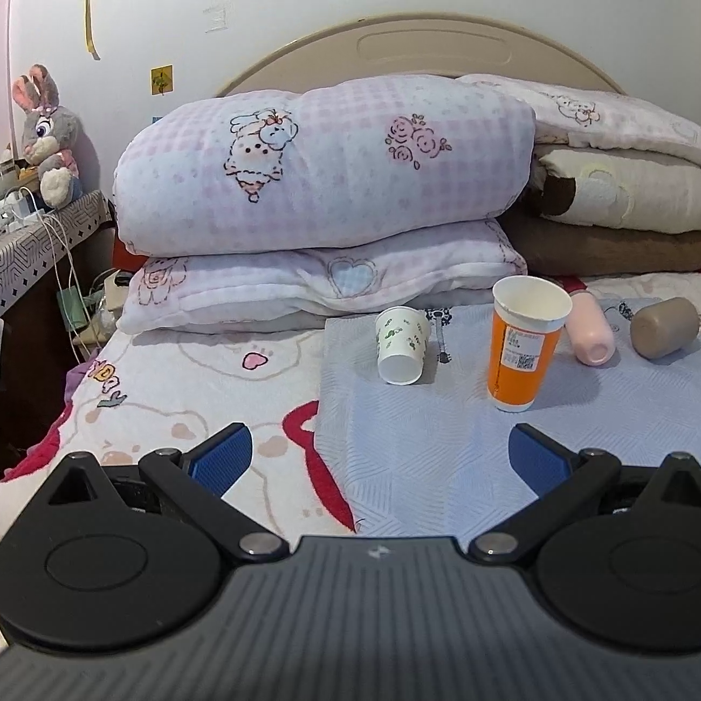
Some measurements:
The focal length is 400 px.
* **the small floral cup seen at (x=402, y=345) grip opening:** 60 millimeters
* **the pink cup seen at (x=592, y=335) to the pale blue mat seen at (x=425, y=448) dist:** 264 millimeters
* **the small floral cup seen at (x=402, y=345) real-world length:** 100 millimeters
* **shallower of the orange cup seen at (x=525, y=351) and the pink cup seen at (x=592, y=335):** the orange cup
